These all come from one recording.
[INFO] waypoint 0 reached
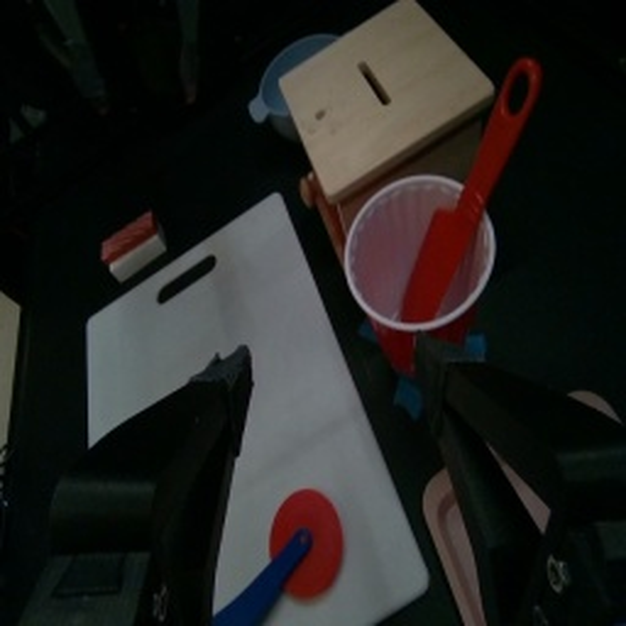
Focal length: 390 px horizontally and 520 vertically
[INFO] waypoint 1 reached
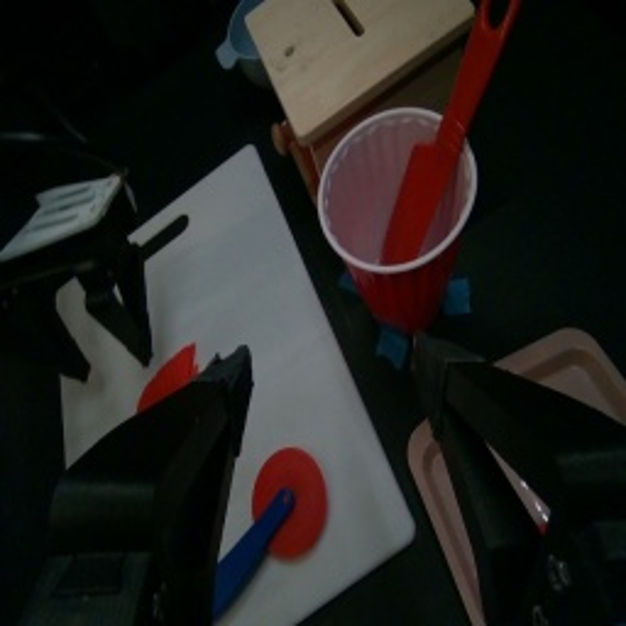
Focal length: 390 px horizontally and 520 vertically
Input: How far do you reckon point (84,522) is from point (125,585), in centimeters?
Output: 1.2 cm
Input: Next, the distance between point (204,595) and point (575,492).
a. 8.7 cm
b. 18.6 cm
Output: a
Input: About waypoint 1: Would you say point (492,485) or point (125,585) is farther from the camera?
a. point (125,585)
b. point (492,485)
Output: b
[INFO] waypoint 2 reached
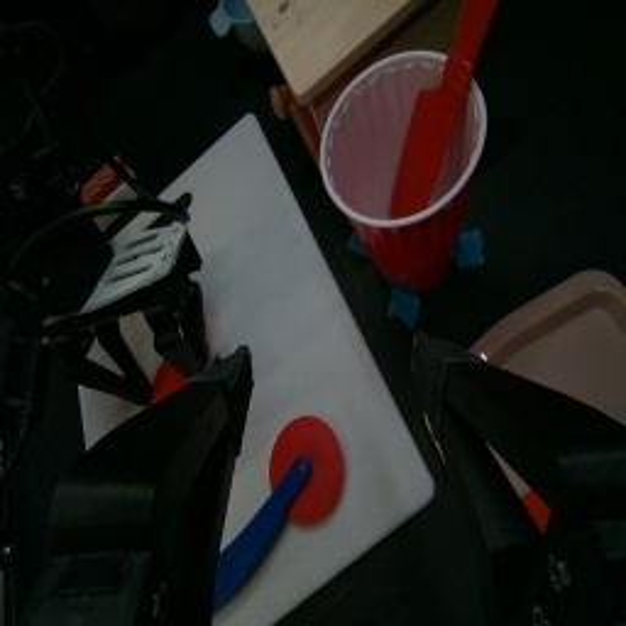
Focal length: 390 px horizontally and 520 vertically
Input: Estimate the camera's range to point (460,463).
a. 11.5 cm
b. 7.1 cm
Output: a
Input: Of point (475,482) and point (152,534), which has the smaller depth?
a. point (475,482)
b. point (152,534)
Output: b
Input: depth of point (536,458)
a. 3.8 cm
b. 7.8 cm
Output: b
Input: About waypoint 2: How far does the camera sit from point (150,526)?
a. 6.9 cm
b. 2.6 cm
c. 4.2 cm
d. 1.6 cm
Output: a
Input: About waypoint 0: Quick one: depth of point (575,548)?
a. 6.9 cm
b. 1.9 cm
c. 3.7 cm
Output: a
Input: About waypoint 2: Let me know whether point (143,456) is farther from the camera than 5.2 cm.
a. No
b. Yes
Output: b
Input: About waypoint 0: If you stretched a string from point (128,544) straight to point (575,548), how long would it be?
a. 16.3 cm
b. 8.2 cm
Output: b
